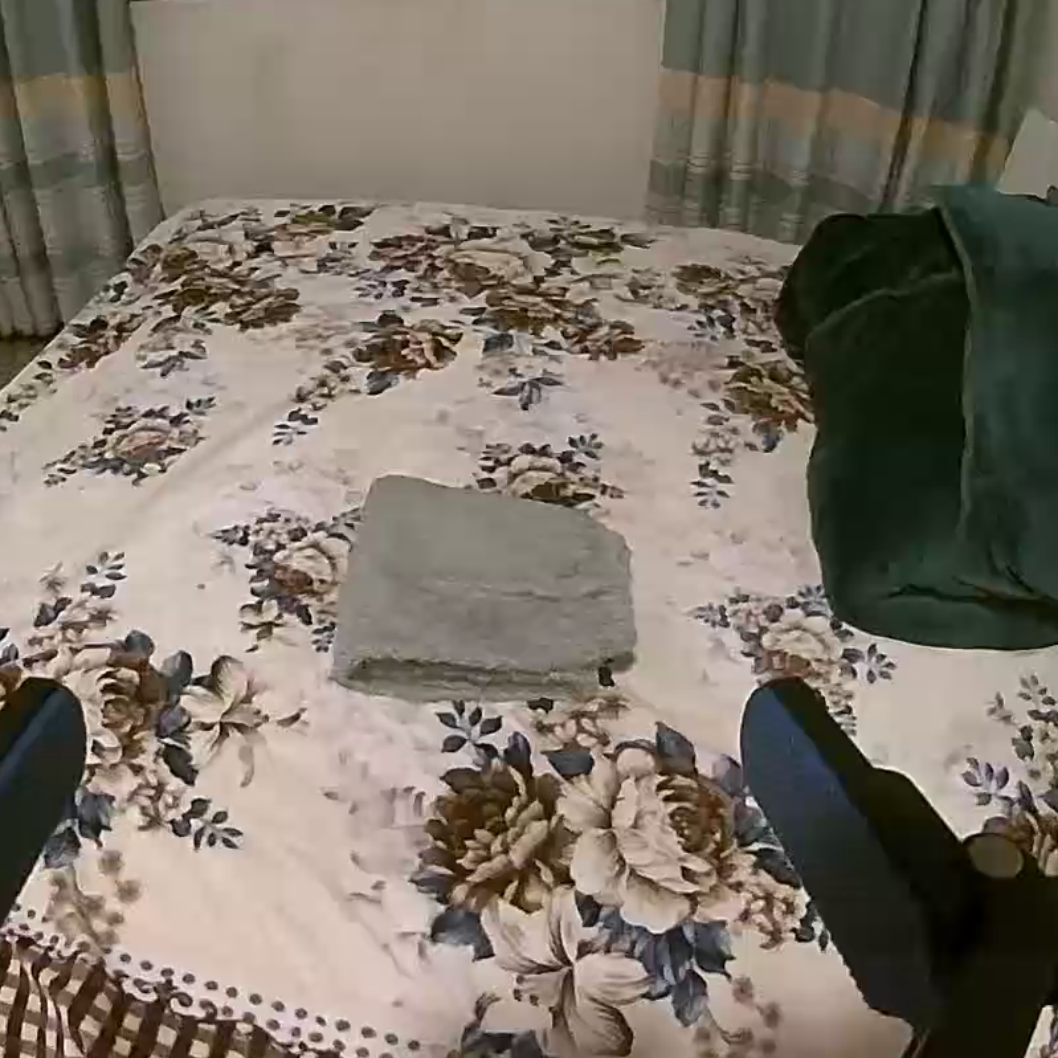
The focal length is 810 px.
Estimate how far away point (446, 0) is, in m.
1.644
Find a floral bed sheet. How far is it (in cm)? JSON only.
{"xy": [268, 368], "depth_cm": 125.1}
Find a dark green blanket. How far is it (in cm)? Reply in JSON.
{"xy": [1010, 419], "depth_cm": 75.4}
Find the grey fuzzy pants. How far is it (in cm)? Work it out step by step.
Location: (483, 587)
Edges: (343, 578), (634, 623)
Size in the image = √((634 − 343)² + (623 − 578)²) = 294 px
Physical size ≈ 30.3 cm
Distance = focal length × physical size / size in the image = 810 × 30.3 / 294 = 83.5 cm
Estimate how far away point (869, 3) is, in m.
1.353
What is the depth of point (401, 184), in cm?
193.5
